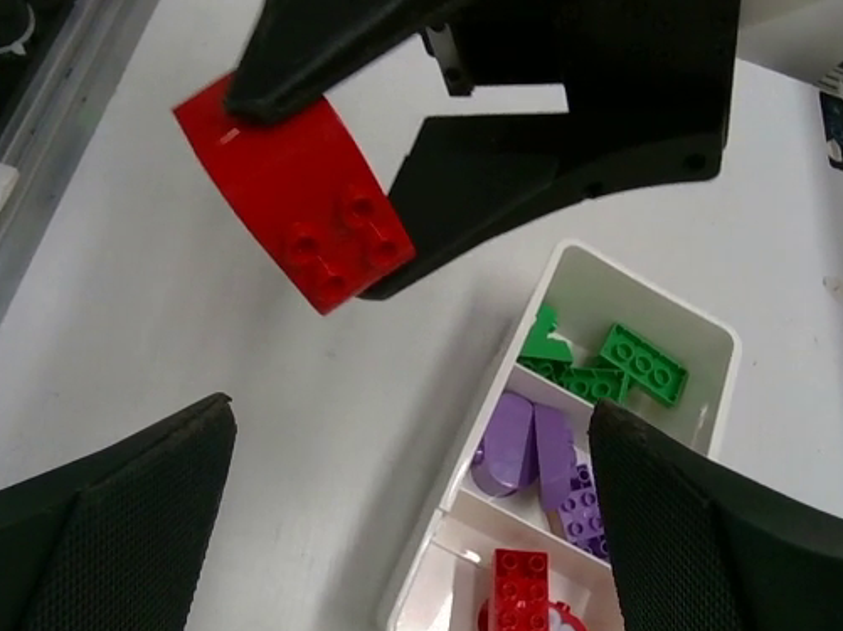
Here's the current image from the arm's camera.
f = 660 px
Guess how far the purple brick at [557, 456] is from the lens.
1. 10.5 inches 2. 6.9 inches 3. 16.1 inches 4. 24.6 inches
Answer: 3.
The red lego at [295, 179] — how far ahead of the fingertips along the approach axis?
1. 2.8 inches 2. 1.6 inches 3. 4.8 inches
Answer: 2.
does the tool need to go right to center on the red lego at [295, 179]
1. No 2. Yes
Answer: 1.
Looking at this frame, should the TCP go left to align with the purple brick at [557, 456]?
1. No 2. Yes
Answer: 1.
